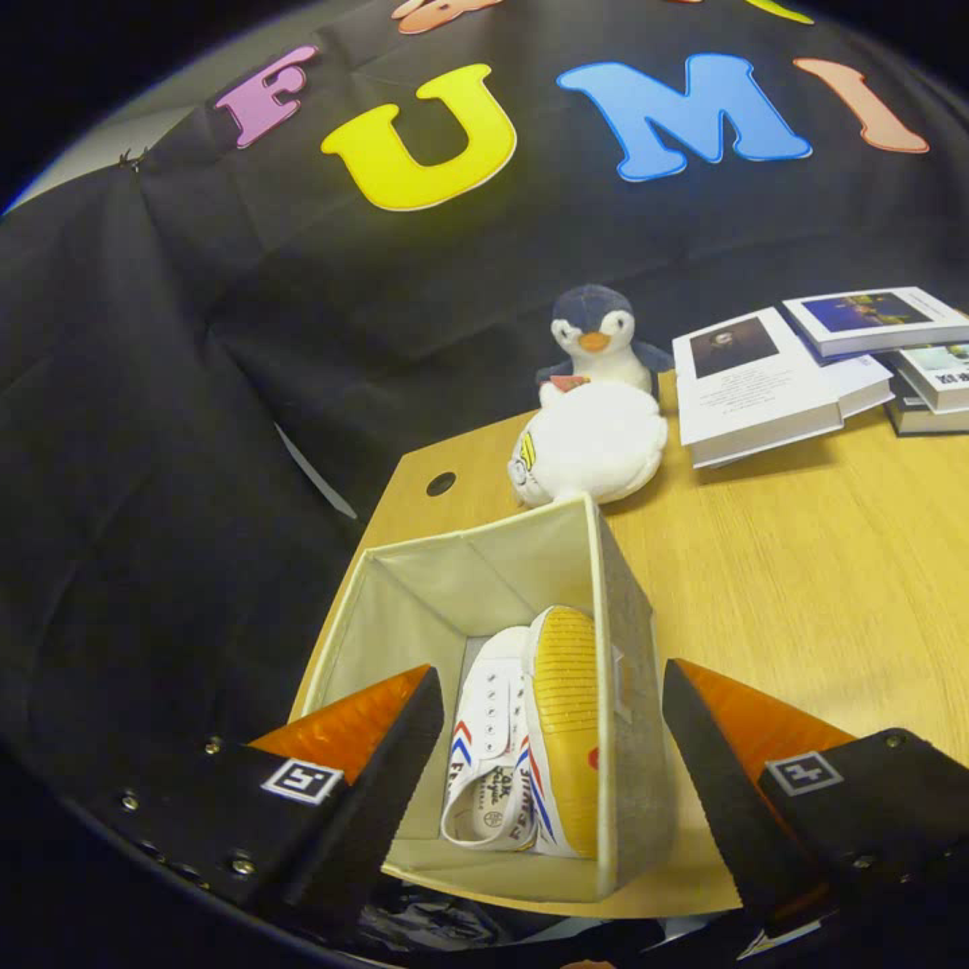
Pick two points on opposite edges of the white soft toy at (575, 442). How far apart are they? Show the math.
Real size ≈ 17.1 cm
Edges: (514, 446), (666, 438)
Size in the image = √((666 - 514)² + (446 - 438)²) = 152 px
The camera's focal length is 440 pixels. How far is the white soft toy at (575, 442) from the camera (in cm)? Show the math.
Distance from the camera = focal length × real size / size in the image = 440 × 17.1 / 152 = 49.5 cm
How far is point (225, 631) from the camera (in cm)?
65.2
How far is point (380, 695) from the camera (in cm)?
12.0
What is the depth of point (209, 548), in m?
0.674
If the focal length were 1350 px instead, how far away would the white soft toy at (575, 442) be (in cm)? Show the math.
Distance from the camera = focal length × real size / size in the image = 1350 × 17.1 / 152 = 151.9 cm
